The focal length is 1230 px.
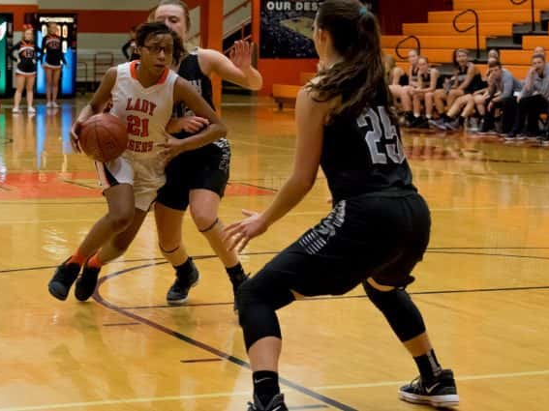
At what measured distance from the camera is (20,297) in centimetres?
698

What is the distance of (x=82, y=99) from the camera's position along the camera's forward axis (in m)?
31.2

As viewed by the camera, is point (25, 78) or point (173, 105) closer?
point (173, 105)

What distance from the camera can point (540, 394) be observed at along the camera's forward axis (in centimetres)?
513

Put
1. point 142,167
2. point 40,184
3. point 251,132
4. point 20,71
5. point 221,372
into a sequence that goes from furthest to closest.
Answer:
point 20,71 > point 251,132 > point 40,184 > point 142,167 > point 221,372

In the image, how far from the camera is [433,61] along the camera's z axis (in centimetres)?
2554

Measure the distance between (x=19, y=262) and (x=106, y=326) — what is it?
6.63ft

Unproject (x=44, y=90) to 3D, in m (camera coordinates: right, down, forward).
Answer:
(-5.88, -2.94, 31.28)

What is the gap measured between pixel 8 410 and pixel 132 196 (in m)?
1.89

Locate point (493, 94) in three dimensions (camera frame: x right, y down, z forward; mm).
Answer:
(3628, -1846, 20366)

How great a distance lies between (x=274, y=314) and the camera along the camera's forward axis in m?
4.43

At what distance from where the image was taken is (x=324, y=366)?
5.52 meters

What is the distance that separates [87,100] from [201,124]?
24939mm

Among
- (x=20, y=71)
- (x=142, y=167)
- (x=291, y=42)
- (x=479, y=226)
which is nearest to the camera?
(x=142, y=167)

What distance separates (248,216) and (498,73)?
16.0 m

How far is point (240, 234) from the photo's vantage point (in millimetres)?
4464

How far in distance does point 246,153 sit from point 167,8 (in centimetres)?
1008

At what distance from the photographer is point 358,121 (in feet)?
14.6

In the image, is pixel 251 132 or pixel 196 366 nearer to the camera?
pixel 196 366

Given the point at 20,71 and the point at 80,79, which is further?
the point at 80,79

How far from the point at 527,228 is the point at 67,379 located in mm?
5630

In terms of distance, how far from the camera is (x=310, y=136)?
442 centimetres

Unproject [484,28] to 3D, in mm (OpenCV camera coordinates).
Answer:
(4350, -3669, 25432)
